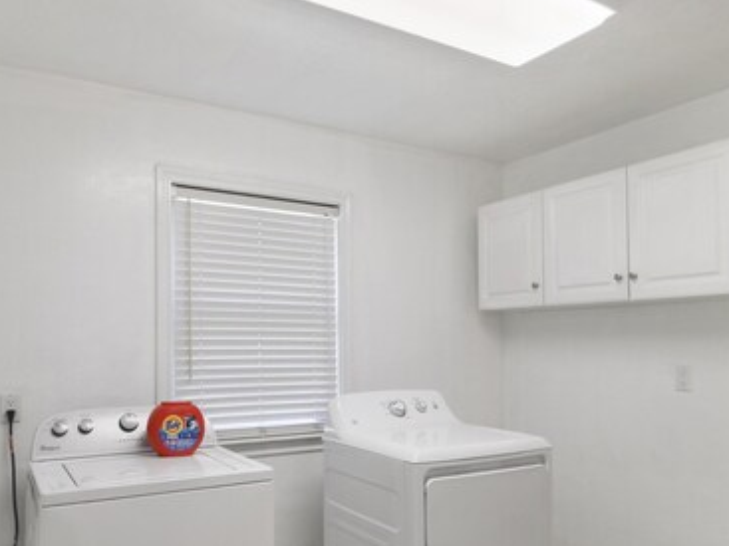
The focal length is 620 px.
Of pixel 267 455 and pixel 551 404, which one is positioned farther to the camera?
pixel 551 404

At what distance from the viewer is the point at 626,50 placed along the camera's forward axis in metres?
2.46

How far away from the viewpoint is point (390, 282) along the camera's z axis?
3.35 metres

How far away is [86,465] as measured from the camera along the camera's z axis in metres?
1.96

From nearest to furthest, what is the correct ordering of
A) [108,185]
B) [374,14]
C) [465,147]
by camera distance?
1. [374,14]
2. [108,185]
3. [465,147]

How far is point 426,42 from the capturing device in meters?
2.33

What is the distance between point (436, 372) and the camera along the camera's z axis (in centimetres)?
346

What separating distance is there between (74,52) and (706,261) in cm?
254

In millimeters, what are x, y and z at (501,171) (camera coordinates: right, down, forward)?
(823, -609, 3930)

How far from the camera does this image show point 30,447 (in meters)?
2.24

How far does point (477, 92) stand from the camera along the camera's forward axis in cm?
282

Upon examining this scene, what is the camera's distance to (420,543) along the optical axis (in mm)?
2053

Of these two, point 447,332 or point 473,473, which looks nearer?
point 473,473

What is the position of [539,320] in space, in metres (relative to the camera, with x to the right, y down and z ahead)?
(0.97, 0.28, 3.59)

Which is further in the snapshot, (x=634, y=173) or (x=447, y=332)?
(x=447, y=332)

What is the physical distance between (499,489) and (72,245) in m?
1.91

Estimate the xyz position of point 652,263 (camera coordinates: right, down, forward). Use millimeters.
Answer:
(1188, -33, 2715)

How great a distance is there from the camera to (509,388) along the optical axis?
3727 millimetres

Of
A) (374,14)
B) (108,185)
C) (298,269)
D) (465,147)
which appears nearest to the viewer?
(374,14)

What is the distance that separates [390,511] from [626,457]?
1.50m

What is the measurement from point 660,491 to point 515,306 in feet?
3.56

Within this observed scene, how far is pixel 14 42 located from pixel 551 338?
2.91 m

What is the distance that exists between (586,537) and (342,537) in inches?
58.6
